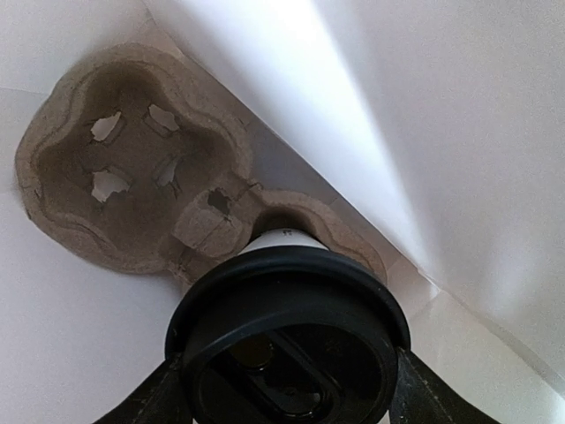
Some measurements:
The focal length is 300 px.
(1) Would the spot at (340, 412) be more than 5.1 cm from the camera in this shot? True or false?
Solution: True
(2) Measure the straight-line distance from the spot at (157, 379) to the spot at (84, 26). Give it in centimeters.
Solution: 23.5 cm
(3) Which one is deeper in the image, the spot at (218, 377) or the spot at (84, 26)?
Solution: The spot at (84, 26)
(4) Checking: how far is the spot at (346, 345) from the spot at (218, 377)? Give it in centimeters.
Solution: 3.8 cm
